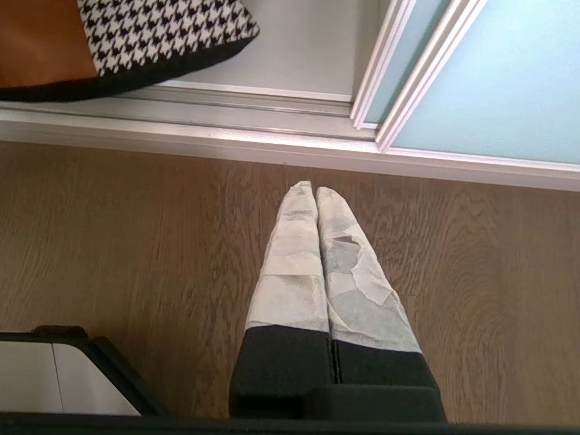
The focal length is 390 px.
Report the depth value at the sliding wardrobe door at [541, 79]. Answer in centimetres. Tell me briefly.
Depth: 44.9 cm.
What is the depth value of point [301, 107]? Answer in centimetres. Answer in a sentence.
That's 67.7 cm.
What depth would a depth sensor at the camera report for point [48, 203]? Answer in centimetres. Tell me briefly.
Maybe 68.3 cm.
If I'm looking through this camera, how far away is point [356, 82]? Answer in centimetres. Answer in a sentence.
Its depth is about 67.8 cm.
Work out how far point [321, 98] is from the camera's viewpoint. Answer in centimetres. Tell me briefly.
Roughly 67.7 cm from the viewpoint.
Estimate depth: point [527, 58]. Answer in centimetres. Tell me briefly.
Estimated at 41.8 cm.
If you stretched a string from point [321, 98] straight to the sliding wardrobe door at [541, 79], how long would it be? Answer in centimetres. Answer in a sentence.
That's roughly 32.9 cm.
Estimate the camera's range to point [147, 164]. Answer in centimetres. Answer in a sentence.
I'd say 71.0 cm.
